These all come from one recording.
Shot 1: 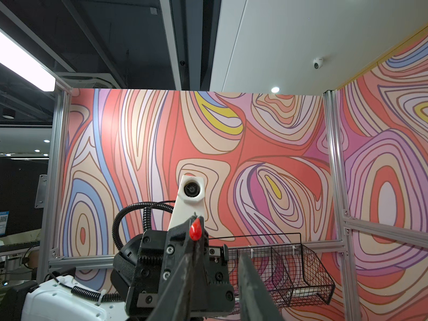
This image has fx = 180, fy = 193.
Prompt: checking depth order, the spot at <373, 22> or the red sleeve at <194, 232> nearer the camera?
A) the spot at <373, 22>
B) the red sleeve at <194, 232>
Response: B) the red sleeve at <194, 232>

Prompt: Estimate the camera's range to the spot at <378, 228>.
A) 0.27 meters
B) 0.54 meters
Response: B) 0.54 meters

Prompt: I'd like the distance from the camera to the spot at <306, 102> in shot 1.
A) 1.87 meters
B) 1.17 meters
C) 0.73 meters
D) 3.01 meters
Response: C) 0.73 meters

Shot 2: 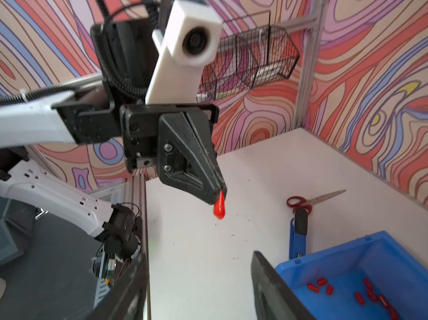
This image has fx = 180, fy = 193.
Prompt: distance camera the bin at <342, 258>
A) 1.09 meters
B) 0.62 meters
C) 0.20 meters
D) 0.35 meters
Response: D) 0.35 meters

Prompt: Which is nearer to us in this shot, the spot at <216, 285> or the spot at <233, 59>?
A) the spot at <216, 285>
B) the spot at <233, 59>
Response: A) the spot at <216, 285>

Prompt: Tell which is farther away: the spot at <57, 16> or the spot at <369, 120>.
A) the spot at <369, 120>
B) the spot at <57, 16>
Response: A) the spot at <369, 120>

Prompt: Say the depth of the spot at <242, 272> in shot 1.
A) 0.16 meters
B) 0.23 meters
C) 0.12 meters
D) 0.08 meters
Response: D) 0.08 meters

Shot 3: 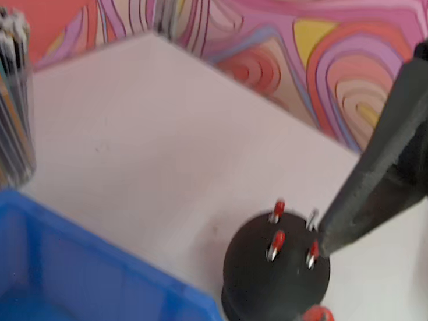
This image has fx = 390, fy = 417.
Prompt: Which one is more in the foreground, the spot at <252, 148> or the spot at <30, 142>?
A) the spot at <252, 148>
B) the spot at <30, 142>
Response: B) the spot at <30, 142>

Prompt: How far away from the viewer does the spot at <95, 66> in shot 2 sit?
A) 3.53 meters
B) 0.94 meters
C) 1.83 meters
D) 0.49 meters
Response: D) 0.49 meters

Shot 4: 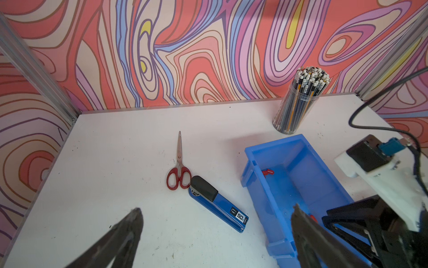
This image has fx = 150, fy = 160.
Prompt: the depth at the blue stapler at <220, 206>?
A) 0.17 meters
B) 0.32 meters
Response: B) 0.32 meters

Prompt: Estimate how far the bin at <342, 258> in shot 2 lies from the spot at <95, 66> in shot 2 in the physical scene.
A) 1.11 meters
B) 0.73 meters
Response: B) 0.73 meters

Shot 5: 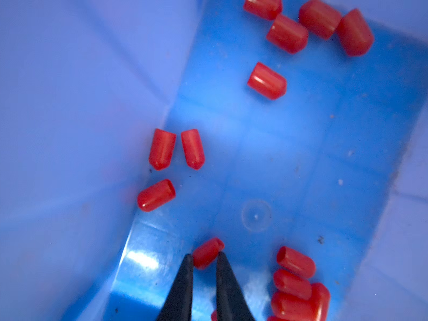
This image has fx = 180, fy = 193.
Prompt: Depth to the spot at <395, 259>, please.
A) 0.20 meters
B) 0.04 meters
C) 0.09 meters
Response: C) 0.09 meters

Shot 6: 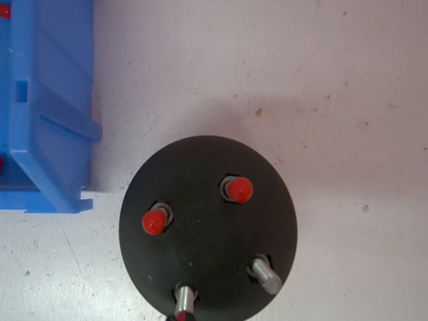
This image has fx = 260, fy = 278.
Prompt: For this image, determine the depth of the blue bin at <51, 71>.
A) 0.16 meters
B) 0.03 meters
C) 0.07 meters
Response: A) 0.16 meters

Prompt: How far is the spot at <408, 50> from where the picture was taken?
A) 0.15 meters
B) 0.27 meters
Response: B) 0.27 meters

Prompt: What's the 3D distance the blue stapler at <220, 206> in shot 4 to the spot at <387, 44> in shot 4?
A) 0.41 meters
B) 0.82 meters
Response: B) 0.82 meters

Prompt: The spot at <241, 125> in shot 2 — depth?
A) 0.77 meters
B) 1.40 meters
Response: A) 0.77 meters

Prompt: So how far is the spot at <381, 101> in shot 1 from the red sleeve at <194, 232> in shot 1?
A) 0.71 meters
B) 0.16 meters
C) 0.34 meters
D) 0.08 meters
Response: A) 0.71 meters

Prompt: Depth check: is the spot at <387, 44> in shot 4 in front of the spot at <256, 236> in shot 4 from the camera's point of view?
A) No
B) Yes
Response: A) No

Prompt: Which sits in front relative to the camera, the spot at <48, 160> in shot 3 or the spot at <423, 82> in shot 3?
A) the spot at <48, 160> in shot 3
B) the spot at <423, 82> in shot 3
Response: B) the spot at <423, 82> in shot 3

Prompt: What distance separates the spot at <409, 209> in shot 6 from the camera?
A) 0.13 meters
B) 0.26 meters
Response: B) 0.26 meters

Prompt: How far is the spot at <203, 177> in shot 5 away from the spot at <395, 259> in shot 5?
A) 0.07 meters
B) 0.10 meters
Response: B) 0.10 meters

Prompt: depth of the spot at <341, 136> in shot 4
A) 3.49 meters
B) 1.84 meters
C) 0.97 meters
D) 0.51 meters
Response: D) 0.51 meters

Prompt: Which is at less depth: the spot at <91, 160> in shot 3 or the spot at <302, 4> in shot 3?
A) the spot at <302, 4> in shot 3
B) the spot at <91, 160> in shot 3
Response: B) the spot at <91, 160> in shot 3

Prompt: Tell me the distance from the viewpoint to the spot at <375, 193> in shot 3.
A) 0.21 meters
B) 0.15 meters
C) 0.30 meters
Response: B) 0.15 meters

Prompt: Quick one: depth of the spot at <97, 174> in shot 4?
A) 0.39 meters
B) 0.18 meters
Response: A) 0.39 meters

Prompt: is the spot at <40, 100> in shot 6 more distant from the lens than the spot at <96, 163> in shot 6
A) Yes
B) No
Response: B) No

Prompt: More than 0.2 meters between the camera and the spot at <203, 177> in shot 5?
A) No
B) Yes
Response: A) No

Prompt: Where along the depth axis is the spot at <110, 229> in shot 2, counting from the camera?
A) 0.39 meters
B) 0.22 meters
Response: A) 0.39 meters

